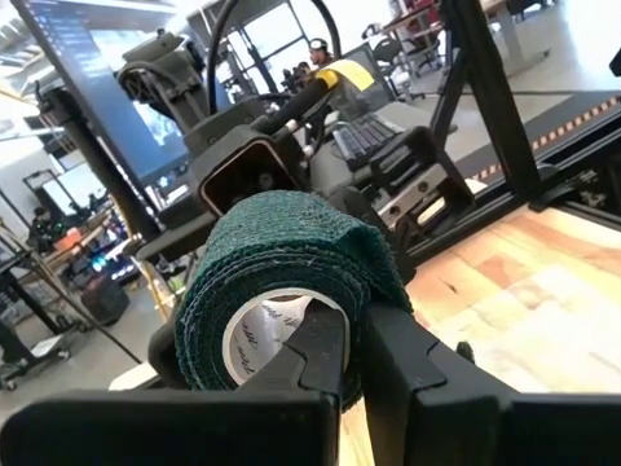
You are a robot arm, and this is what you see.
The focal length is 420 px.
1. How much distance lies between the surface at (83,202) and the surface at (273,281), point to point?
515.8 centimeters.
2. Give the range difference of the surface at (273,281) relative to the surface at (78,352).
-379.6 centimeters.
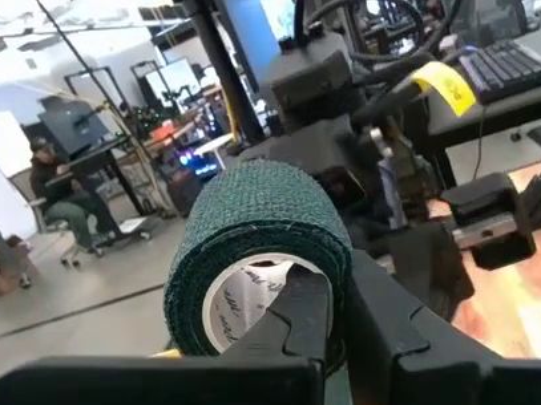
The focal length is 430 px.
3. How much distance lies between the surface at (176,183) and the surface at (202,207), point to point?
432.3 centimeters.
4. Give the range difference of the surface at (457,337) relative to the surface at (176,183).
-427.6 centimeters.
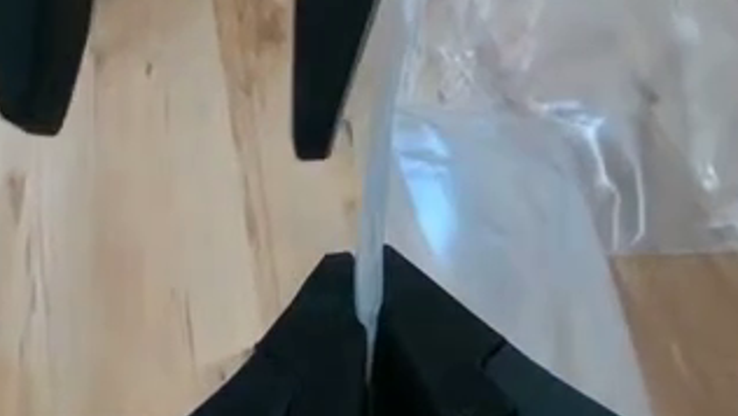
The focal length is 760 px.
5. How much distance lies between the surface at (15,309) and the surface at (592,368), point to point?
28.2 centimeters.
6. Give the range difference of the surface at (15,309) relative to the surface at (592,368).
12.5 centimeters.
